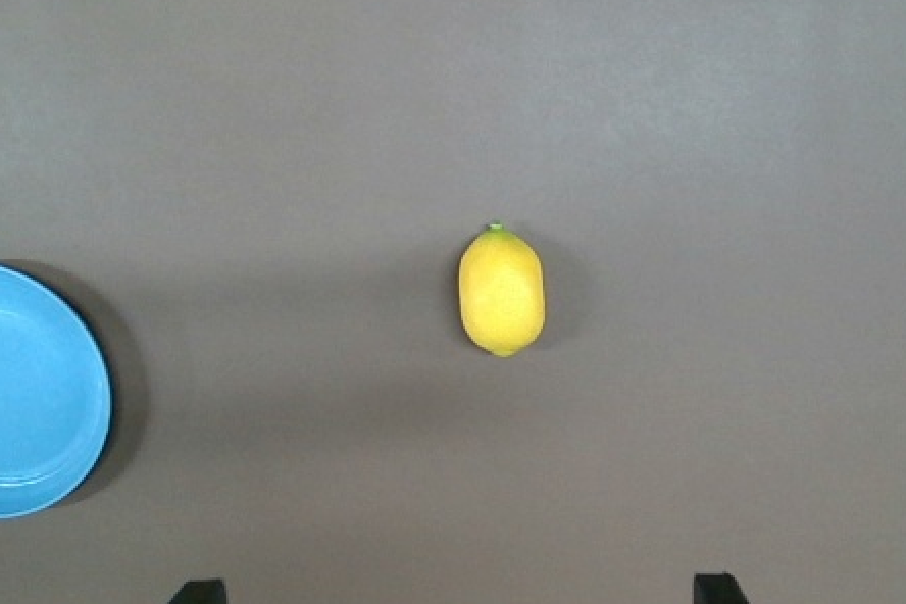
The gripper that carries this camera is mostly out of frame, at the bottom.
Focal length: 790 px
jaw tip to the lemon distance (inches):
15
